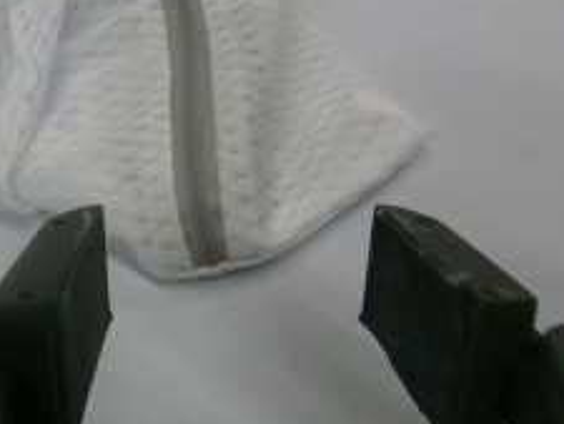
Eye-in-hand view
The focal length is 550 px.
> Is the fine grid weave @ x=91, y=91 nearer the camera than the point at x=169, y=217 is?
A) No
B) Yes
A)
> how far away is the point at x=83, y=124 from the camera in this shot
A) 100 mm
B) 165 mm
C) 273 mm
B)
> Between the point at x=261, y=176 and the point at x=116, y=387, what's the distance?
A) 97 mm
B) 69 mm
B)
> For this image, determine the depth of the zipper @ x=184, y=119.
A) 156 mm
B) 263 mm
A)
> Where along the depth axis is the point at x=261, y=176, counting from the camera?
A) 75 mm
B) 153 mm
B)
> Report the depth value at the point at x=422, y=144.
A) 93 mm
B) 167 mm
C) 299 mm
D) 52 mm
B)
